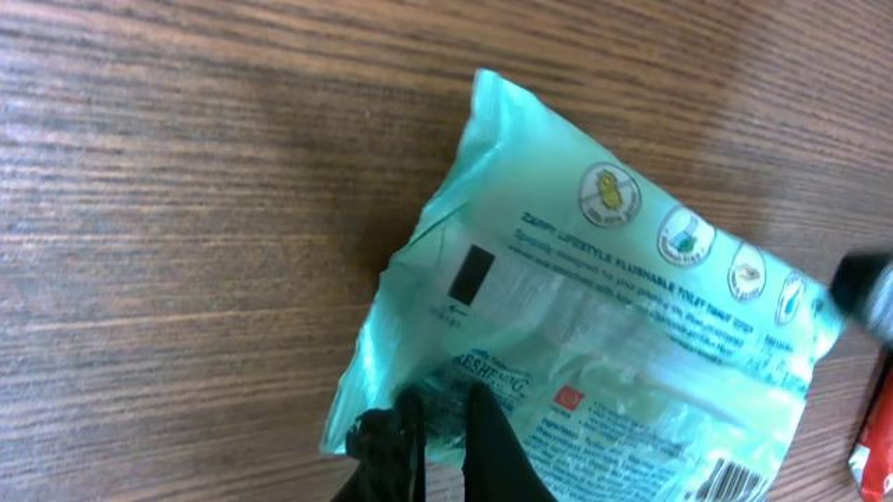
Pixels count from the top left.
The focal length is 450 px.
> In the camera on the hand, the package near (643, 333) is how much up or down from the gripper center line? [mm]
16 millimeters up
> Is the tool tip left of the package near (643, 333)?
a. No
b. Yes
b
